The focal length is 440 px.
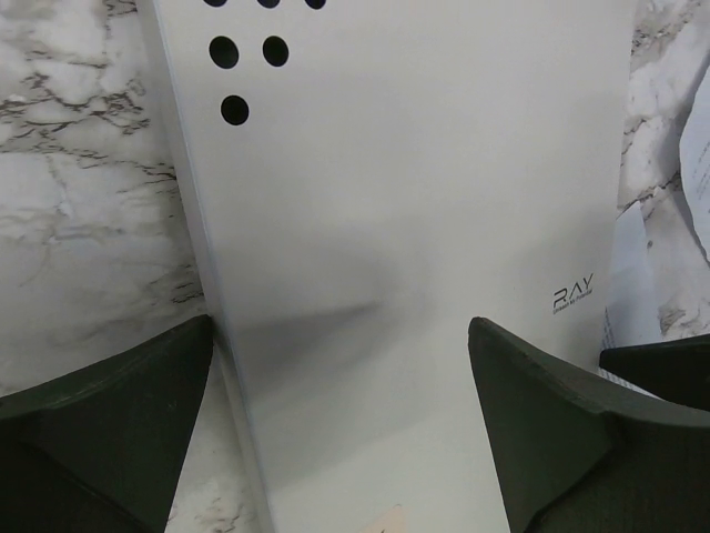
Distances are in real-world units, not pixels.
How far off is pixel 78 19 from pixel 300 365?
0.122m

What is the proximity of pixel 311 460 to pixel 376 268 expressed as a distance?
81 mm

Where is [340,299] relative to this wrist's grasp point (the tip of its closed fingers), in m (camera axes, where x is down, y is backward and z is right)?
(-0.009, -0.013, 0.000)

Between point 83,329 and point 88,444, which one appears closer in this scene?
point 88,444

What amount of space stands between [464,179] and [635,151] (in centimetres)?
14.5

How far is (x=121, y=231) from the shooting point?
13.0cm

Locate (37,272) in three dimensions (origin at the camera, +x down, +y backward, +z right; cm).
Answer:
(0.0, -12.2, -9.1)

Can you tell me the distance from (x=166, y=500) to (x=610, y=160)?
0.856 feet

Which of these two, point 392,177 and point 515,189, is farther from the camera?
point 515,189

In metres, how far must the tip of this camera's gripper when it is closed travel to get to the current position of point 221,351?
0.042

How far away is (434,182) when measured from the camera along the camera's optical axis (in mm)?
173

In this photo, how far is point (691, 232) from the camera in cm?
32.1

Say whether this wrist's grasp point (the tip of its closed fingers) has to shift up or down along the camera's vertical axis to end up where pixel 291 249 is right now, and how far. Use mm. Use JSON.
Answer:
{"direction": "up", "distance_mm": 26}

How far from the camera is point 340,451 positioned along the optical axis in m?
0.181

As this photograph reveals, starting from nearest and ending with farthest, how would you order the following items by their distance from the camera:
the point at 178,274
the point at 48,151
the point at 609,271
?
the point at 48,151
the point at 178,274
the point at 609,271

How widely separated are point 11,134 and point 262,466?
0.426 ft

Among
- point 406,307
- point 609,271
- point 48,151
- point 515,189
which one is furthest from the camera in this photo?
point 609,271

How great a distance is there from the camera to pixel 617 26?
217mm

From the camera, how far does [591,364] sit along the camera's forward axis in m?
0.287

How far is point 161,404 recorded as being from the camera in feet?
0.365

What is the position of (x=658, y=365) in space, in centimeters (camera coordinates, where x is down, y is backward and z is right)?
(5.9, -27.0, 18.8)

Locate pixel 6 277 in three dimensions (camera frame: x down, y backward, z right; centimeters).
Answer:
(0.1, -11.9, -9.8)

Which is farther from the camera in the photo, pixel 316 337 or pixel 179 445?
pixel 316 337

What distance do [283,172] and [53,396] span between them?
8.6 cm

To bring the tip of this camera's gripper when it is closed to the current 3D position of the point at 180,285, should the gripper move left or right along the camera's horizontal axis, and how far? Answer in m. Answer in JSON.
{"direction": "left", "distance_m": 0.052}

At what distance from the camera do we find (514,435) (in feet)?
0.350

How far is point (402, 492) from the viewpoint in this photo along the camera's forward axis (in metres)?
0.208
